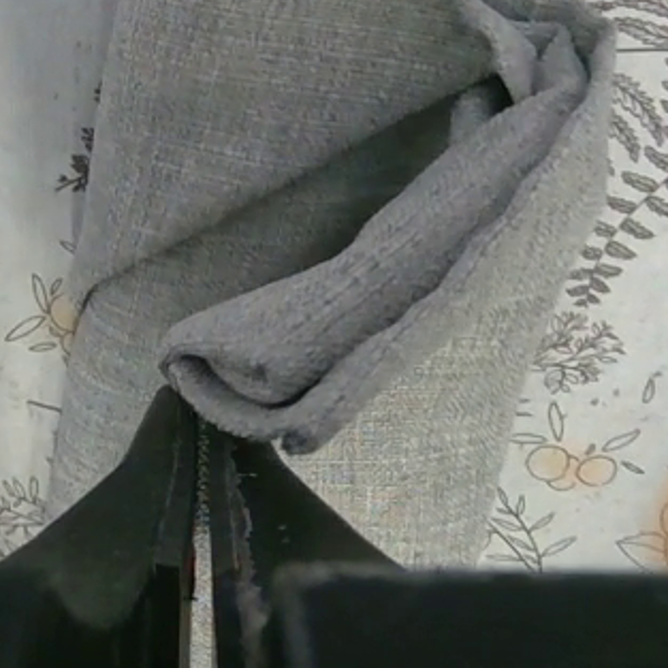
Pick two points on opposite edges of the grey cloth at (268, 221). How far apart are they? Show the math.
Real span ≈ 8.5 cm
Endpoints: (89, 193), (563, 268)
Apparent span = √((563 − 89)² + (268 − 193)²) = 480 px
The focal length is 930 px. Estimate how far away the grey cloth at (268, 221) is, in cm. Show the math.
Depth = focal length × real span ÷ apparent span = 930 × 8.5 ÷ 480 = 16.5 cm
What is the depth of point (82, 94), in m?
0.168
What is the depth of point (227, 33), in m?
0.154
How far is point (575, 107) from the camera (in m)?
0.142
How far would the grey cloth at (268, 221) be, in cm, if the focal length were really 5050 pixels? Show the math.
Depth = focal length × real span ÷ apparent span = 5050 × 8.5 ÷ 480 = 89.4 cm
